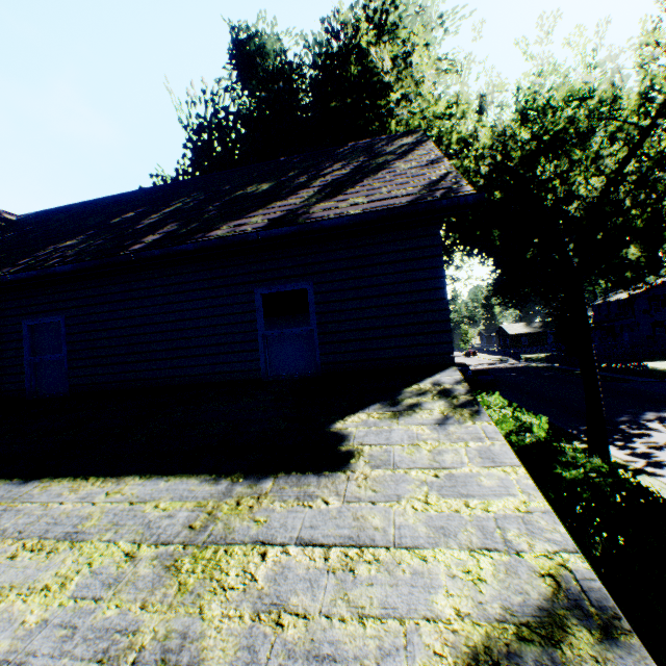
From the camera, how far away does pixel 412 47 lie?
15070 millimetres

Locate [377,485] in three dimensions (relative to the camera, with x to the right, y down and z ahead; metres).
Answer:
(0.32, 1.09, 2.39)

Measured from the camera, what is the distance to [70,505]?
2662 millimetres

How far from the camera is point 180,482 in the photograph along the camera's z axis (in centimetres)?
278

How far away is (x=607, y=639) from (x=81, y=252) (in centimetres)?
854

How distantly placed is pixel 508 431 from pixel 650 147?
905 cm

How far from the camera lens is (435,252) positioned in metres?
5.13

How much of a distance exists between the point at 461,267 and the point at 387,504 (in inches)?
2386

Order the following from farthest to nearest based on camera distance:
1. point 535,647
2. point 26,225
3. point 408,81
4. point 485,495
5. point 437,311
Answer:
point 26,225
point 408,81
point 437,311
point 485,495
point 535,647

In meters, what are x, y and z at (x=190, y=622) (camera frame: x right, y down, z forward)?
(-0.66, 1.35, 1.55)

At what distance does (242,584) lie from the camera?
67.8 inches

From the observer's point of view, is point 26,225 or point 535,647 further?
point 26,225

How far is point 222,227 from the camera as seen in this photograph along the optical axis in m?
6.01

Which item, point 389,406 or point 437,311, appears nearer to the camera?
point 389,406

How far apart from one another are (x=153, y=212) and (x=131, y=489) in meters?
7.61

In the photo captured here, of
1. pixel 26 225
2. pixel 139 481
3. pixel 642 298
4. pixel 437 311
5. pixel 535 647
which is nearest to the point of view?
pixel 535 647

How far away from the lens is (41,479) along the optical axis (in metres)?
3.17

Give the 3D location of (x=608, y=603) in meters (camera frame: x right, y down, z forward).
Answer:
(1.15, 1.13, 1.39)

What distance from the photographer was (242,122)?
2259cm

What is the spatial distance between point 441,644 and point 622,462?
14258 millimetres

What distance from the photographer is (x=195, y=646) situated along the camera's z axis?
1.44 meters

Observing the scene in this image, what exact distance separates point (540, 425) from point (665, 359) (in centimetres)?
4334
